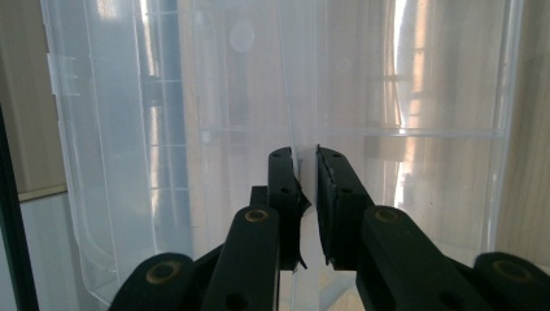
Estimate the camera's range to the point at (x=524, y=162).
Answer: 8.4 in
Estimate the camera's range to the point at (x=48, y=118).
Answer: 41.7 in
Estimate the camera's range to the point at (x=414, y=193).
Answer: 10.1 in
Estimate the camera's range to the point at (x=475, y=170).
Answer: 9.2 in
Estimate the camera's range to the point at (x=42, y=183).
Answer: 41.5 in
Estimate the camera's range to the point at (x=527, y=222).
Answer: 8.6 in
